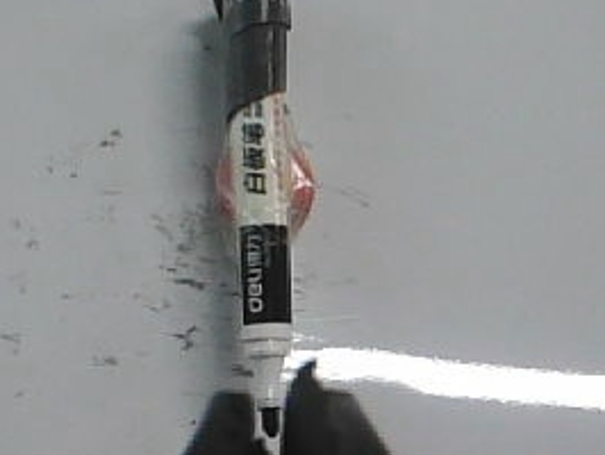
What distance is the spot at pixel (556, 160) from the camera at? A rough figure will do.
Somewhere near 35 cm.
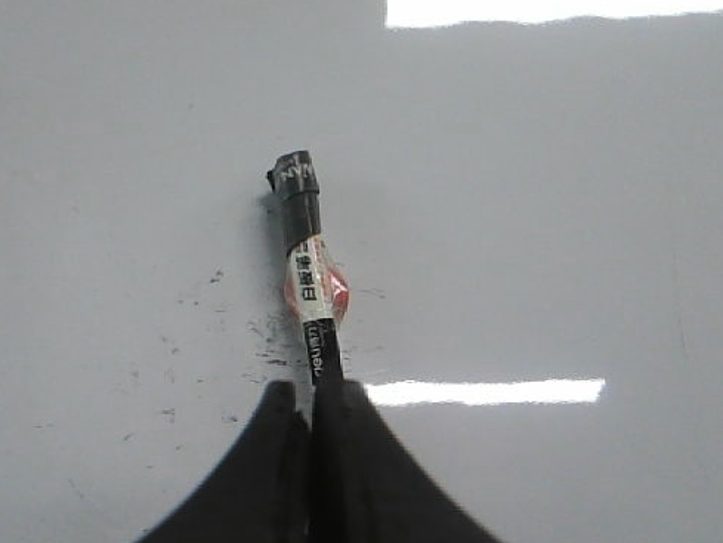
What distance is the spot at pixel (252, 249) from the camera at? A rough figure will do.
Somewhere near 35 cm.
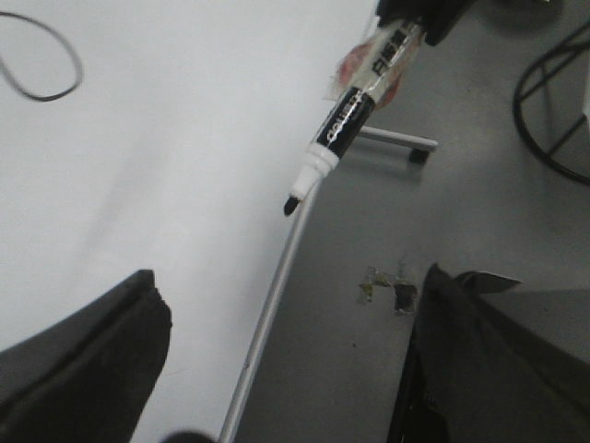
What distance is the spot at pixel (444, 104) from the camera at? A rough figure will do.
Somewhere near 135 cm.
